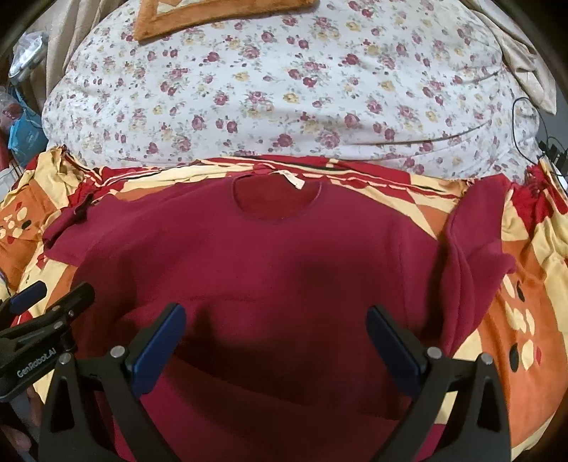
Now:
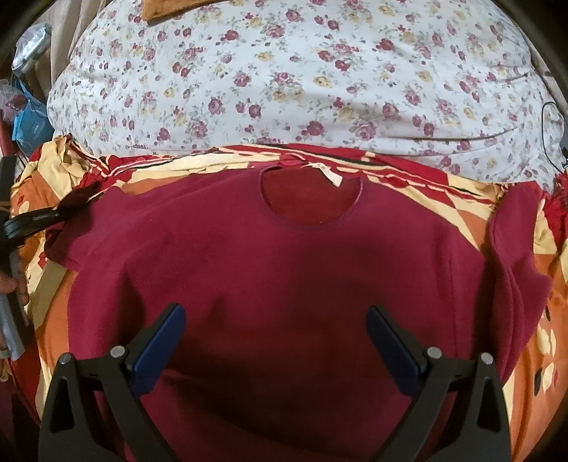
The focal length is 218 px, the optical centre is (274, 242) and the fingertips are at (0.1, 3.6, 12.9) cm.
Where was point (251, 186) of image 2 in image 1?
[226, 191]
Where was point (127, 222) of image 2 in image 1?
[122, 224]
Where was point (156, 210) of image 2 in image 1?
[146, 214]
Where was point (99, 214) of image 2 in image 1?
[96, 217]
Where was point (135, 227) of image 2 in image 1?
[128, 228]
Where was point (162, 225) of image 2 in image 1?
[152, 226]
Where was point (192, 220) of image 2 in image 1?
[177, 218]
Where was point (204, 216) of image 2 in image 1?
[186, 216]
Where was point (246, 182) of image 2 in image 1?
[222, 188]
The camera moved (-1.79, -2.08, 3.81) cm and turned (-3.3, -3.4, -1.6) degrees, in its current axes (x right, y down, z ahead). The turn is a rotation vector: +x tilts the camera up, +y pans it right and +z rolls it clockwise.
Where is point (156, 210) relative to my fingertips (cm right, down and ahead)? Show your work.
Same point in image 1: (146, 214)
Lens distortion: too large to triangulate
Estimated depth ≈ 17.8 cm
Right of the camera ≈ -10.9 cm
Down from the camera ≈ -3.0 cm
Offset = (right, down, depth) − fingertips = (-10.9, -3.0, 17.8) − (0.1, 3.6, 12.9) = (-11.0, -6.6, 4.9) cm
If I closed now, would that point be between the fingertips? no
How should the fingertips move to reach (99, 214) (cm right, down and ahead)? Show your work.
Same point in image 1: (96, 217)
Lens distortion: too large to triangulate
Estimated depth ≈ 20.8 cm
Right of the camera ≈ -22.1 cm
Down from the camera ≈ -3.6 cm
Offset = (right, down, depth) − fingertips = (-22.1, -3.6, 20.8) − (0.1, 3.6, 12.9) = (-22.2, -7.2, 7.9) cm
If I closed now, would that point be between the fingertips? no
